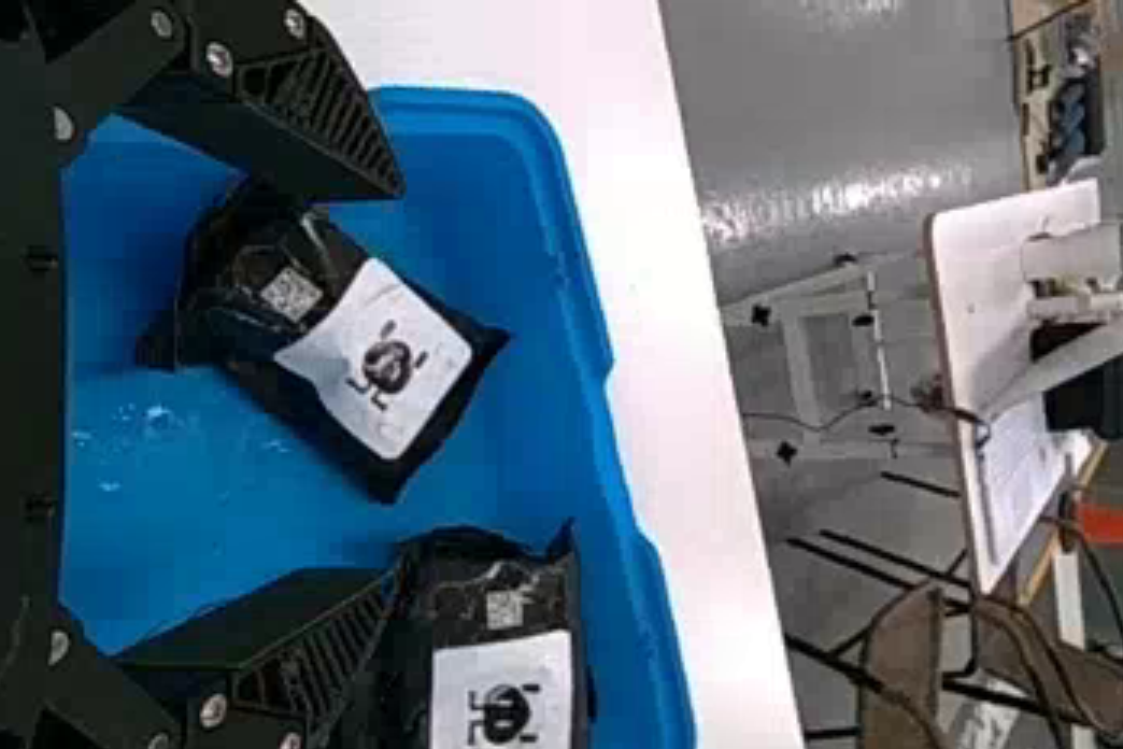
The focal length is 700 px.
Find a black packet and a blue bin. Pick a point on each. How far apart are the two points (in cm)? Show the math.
Black packet: at (359, 359), depth ~ 23.9 cm
Blue bin: at (211, 508), depth ~ 25.4 cm
Gap across the image ~ 8.2 cm
Depth gap = 25.4 - 23.9 = 1.5 cm
Straight-line distance = sqrt(gap across the image**2 + depth gap**2) = sqrt(8.2**2 + 1.5**2) = 8.3 cm
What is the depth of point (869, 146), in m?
2.552
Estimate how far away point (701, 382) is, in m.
0.481
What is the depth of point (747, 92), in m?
1.971
